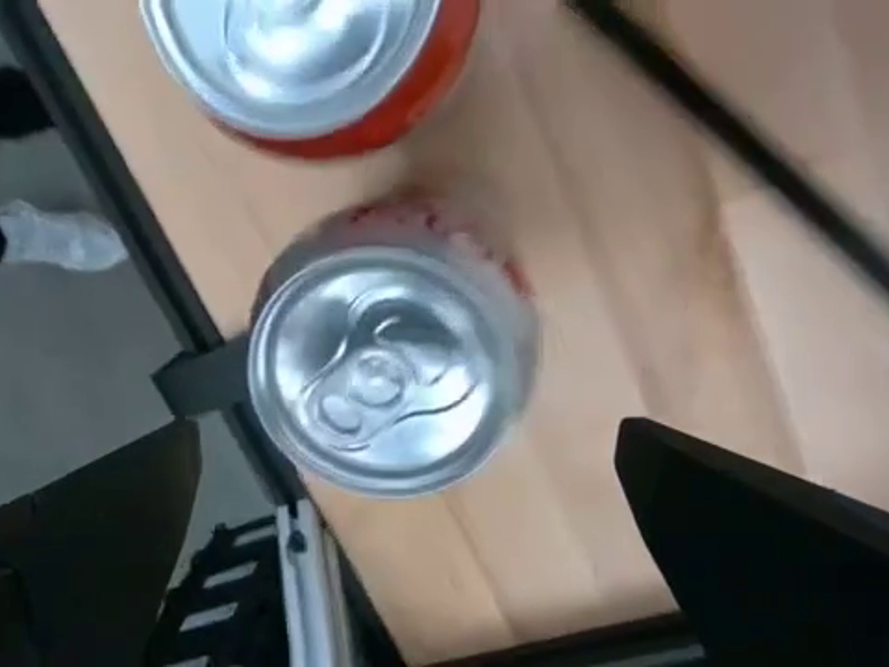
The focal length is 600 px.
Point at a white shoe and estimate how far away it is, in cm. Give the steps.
Pixel: (58, 236)
Endpoints: (57, 265), (63, 214)
Size in the image = √((63 − 57)² + (265 − 214)²) = 51 px
Real size ≈ 9.4 cm
Depth = focal length × real size ÷ size in the image = 600 × 9.4 ÷ 51 = 110.6 cm
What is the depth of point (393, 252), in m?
0.112
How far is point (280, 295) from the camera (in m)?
0.117
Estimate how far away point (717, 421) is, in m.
0.229
